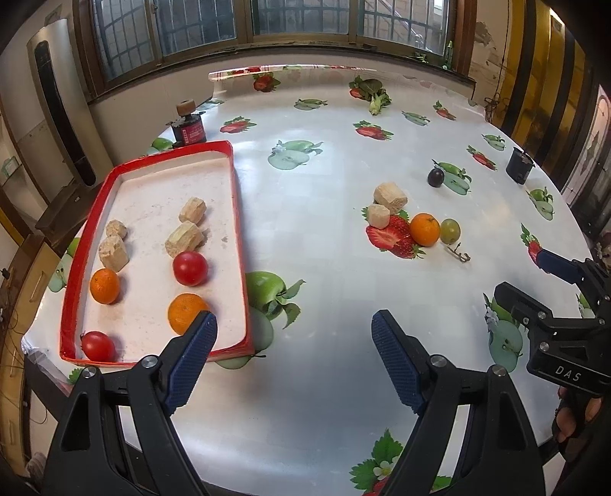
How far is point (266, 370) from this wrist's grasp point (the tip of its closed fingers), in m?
0.067

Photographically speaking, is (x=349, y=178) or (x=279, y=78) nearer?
(x=349, y=178)

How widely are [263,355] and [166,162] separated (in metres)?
0.314

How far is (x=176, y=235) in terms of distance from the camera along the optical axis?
0.206 meters

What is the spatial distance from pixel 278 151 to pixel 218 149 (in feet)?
0.307

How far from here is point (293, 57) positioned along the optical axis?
1004 millimetres

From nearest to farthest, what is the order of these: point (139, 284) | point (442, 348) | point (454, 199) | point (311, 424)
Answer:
point (311, 424), point (442, 348), point (139, 284), point (454, 199)

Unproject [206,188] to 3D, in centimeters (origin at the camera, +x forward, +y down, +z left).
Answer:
(28.7, -8.0, 11.4)

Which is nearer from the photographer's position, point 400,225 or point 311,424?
point 311,424

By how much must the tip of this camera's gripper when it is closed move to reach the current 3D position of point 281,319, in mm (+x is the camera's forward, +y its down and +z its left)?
(56, 22, 10)

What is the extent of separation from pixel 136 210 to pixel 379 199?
31.1 centimetres

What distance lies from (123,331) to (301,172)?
285mm

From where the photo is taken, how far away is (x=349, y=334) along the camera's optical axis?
176 mm

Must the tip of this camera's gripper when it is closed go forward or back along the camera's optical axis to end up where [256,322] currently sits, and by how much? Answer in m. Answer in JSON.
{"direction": "forward", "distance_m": 0.055}

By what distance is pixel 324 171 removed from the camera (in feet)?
1.003

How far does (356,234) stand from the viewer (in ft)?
0.783

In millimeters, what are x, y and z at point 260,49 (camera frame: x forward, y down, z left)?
(969, -1145, 190)

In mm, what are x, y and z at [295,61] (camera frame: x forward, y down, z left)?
(1023, -1072, -13)

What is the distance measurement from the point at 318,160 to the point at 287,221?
13.1 cm

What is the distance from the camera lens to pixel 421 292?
0.637 feet

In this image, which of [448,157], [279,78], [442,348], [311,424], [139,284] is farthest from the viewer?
[279,78]

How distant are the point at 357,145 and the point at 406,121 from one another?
219 mm

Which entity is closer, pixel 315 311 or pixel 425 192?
pixel 315 311

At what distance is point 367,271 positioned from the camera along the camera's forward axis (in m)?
0.211

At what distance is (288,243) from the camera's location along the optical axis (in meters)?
0.234

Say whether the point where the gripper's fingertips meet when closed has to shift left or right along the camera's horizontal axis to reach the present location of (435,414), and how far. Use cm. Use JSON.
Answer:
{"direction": "right", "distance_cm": 4.1}

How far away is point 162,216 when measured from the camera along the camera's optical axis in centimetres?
25.6
